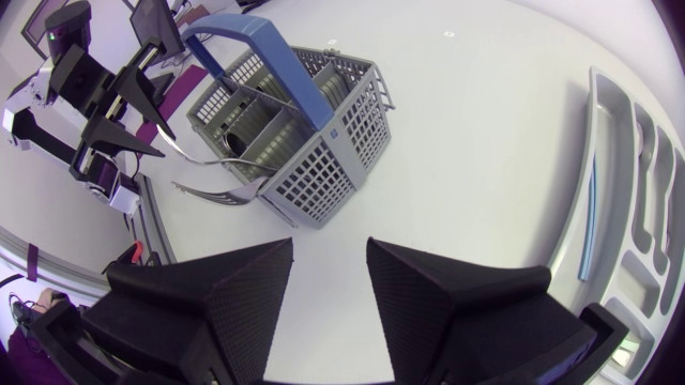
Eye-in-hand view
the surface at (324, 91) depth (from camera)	236 millimetres.
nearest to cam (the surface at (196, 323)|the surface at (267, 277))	The surface at (196, 323).
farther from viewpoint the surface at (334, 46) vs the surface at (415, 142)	The surface at (334, 46).
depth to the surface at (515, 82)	261 millimetres.
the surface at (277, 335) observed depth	233 millimetres.
